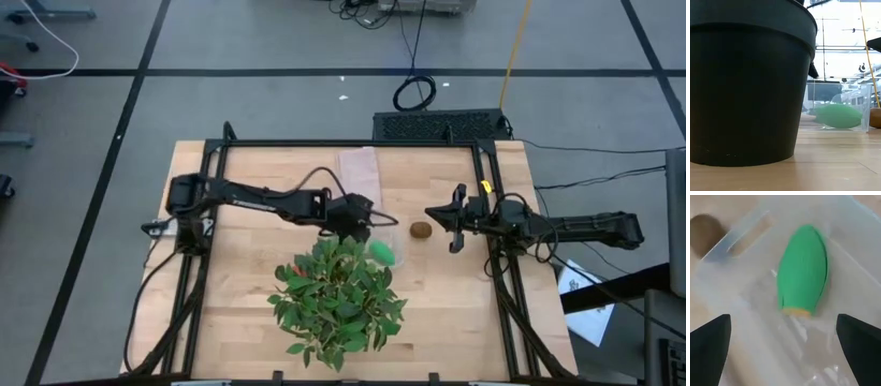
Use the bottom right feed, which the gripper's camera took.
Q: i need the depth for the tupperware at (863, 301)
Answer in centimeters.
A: 19.5 cm
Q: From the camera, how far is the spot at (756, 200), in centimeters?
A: 25.8 cm
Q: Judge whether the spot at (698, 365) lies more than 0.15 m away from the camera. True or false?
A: False
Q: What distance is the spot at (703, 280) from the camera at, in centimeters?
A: 26.0 cm
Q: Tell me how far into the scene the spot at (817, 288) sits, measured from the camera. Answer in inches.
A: 6.7 in
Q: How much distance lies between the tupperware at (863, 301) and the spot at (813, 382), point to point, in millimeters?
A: 92 mm
